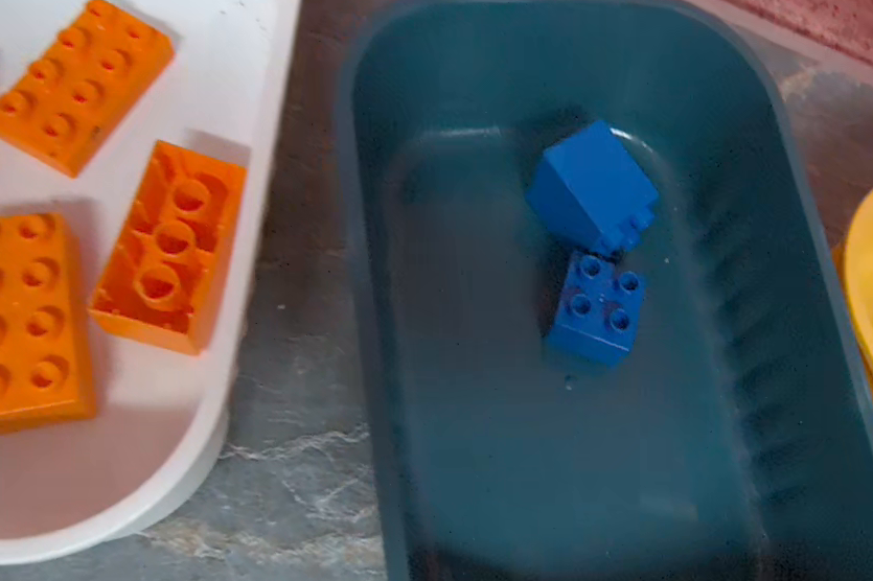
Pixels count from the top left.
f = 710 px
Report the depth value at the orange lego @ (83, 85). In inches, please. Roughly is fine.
Around 10 in

